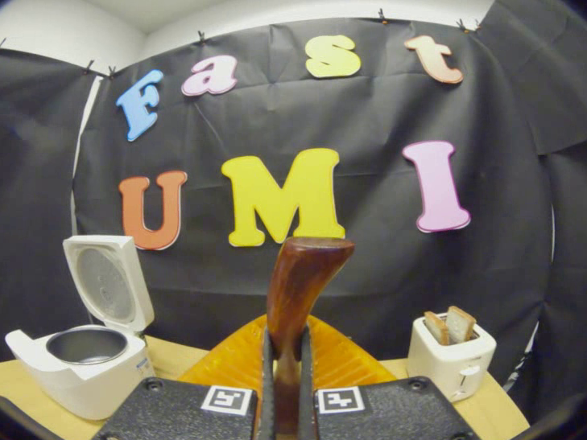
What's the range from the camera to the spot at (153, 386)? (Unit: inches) The camera is 2.4 inches from the spot at (153, 386).
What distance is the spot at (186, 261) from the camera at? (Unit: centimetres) Looks like 55.9 centimetres.
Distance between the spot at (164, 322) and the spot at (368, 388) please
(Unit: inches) Straight line: 24.4 inches.
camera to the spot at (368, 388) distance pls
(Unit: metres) Estimated at 0.068 metres.
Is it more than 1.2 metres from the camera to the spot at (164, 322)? no
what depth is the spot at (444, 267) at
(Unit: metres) It's roughly 0.513 metres from the lens.
